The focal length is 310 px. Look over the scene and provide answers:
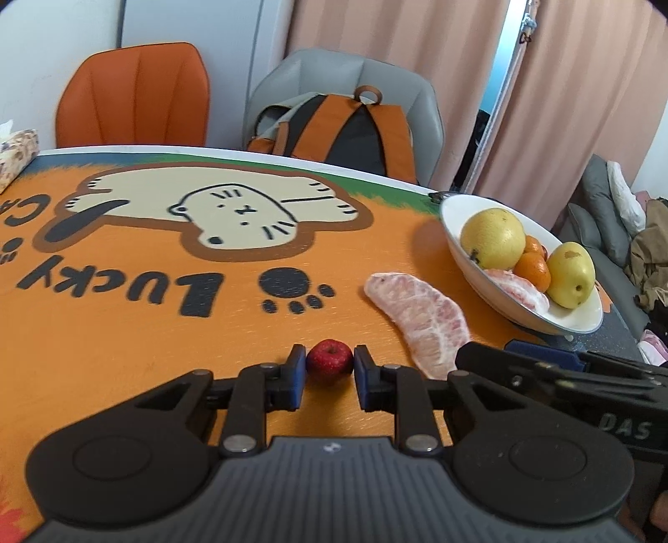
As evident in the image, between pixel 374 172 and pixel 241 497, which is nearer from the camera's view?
pixel 241 497

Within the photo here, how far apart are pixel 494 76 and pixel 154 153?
5.124ft

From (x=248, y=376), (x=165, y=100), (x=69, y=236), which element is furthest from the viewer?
(x=165, y=100)

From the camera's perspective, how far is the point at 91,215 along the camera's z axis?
0.229m

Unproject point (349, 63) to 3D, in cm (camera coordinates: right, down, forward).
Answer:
(4.6, -55.6, 66.0)

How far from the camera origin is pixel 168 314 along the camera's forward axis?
0.582 ft

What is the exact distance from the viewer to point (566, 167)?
4.417 feet

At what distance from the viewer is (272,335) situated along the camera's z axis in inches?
7.31

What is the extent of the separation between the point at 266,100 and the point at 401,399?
732mm

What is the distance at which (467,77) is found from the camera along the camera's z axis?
112.8cm

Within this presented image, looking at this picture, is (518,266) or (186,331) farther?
(518,266)

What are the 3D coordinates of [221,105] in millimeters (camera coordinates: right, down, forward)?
(-341, -543, 817)

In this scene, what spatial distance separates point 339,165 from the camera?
578mm

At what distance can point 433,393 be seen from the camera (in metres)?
0.096

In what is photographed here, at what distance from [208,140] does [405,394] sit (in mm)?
1022

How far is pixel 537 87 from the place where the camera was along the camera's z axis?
1.061 m

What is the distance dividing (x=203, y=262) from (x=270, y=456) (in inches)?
7.43

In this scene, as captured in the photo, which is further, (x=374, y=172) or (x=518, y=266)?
(x=374, y=172)

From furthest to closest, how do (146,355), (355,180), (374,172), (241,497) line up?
1. (374,172)
2. (355,180)
3. (146,355)
4. (241,497)

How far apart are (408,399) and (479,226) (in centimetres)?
20.9

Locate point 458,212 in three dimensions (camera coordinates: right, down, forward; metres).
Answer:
(0.134, -0.071, 0.304)

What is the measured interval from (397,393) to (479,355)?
0.071 metres

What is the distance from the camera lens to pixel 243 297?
7.95 inches
